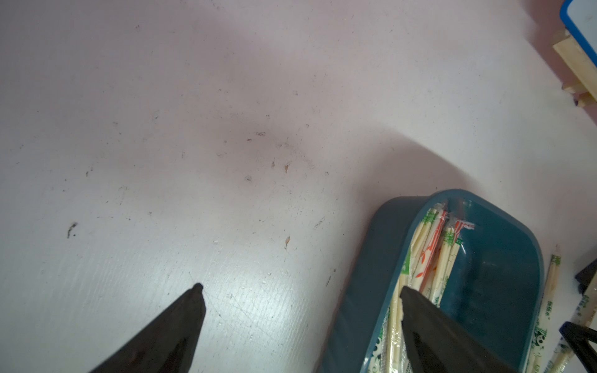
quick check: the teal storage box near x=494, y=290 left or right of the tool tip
right
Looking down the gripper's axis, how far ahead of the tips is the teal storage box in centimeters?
8.4
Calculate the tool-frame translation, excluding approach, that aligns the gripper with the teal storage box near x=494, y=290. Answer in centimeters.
20.5 right, then 10.4 down
